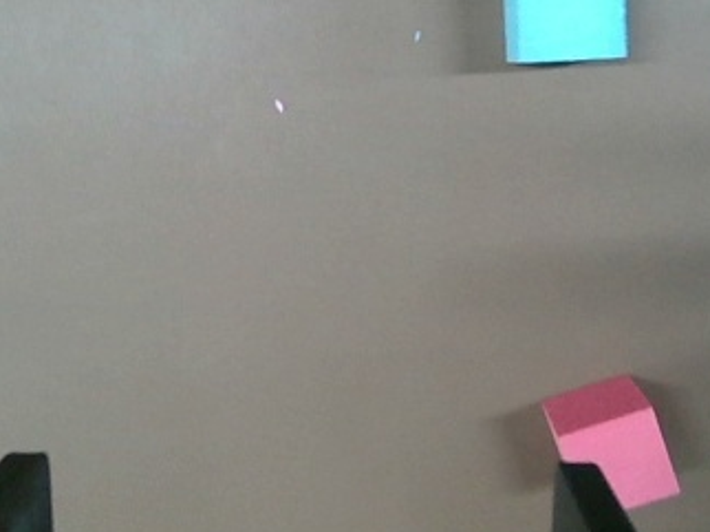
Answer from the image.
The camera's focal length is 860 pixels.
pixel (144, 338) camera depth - 59.9 cm
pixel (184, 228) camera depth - 57.9 cm
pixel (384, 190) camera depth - 56.6 cm
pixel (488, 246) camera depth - 57.1 cm
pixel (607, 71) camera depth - 54.0 cm
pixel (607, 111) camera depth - 54.6 cm
